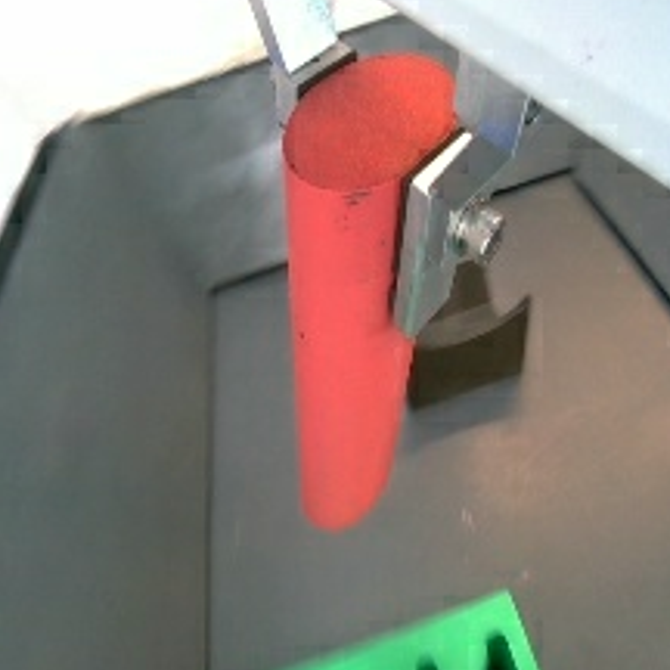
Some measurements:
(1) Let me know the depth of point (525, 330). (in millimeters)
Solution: The range from the camera to point (525, 330) is 458 millimeters.
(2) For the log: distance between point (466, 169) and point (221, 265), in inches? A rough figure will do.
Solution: As the crow flies, point (466, 169) to point (221, 265) is 22 inches.
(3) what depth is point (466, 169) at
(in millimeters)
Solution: From where the picture was taken, point (466, 169) is about 123 millimeters away.
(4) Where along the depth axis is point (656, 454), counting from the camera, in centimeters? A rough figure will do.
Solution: In this image, the depth of point (656, 454) is roughly 42 centimeters.
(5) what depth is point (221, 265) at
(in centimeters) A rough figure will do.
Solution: In this image, the depth of point (221, 265) is roughly 64 centimeters.
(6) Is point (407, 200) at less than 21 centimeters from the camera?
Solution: Yes
